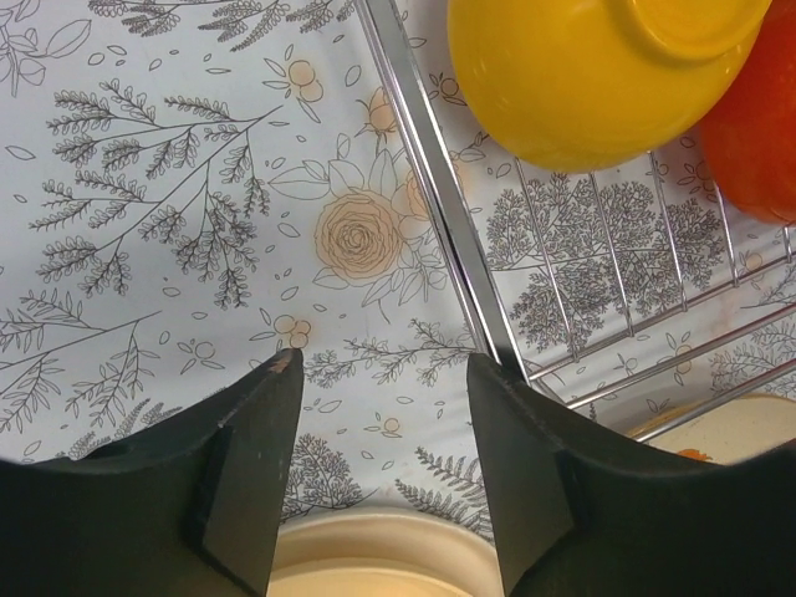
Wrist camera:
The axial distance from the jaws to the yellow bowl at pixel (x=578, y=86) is 6.0cm.
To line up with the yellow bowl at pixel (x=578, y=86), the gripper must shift right.
